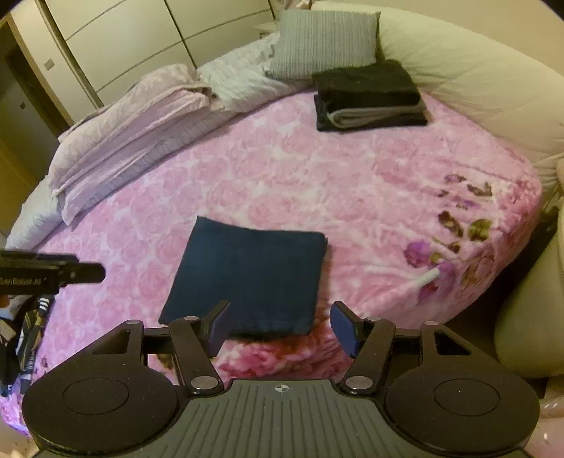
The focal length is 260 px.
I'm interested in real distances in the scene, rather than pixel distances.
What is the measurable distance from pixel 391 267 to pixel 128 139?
2.950 ft

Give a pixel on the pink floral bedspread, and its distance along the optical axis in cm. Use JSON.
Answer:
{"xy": [352, 183], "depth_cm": 56.8}

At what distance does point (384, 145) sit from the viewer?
615mm

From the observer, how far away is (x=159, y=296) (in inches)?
21.17

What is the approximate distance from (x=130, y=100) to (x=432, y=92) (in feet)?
3.44

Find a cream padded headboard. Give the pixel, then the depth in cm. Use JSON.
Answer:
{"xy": [476, 88], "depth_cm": 48.3}

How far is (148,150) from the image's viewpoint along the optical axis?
2.662 feet

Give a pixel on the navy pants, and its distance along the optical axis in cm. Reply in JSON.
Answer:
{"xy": [251, 274], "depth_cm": 46.1}

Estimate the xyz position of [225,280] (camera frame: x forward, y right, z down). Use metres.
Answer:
(0.474, -0.098, 0.064)

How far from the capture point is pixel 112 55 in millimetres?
1415

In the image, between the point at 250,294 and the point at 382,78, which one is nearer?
the point at 250,294

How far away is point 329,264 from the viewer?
0.47 meters

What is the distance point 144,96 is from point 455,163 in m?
0.98

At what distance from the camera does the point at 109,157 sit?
0.77m

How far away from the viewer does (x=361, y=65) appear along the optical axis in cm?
73.2

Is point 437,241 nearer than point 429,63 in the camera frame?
Yes

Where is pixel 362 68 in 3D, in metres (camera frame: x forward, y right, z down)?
(0.663, 0.267, -0.564)

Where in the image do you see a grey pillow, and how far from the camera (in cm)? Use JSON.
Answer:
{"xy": [324, 42], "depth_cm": 72.9}

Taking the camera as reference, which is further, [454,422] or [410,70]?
[410,70]

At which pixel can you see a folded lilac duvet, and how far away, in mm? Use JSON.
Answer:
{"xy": [134, 127], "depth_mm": 737}

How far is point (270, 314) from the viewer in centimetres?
40.3

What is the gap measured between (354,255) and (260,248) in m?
0.17
